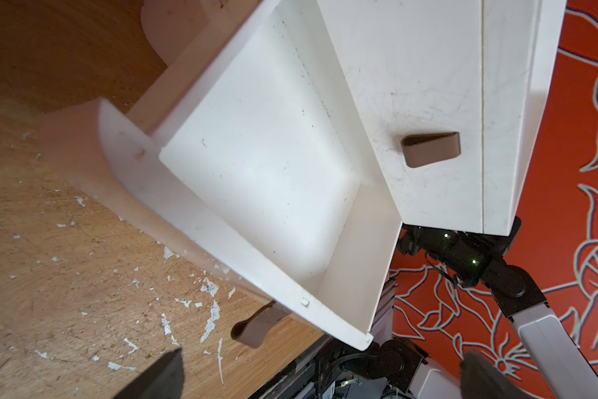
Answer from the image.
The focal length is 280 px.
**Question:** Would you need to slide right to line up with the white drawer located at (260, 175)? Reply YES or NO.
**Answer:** NO.

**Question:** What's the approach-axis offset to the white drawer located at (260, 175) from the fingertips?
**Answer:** 14.1 centimetres.

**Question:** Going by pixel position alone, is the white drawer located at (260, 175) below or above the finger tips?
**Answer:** Above.

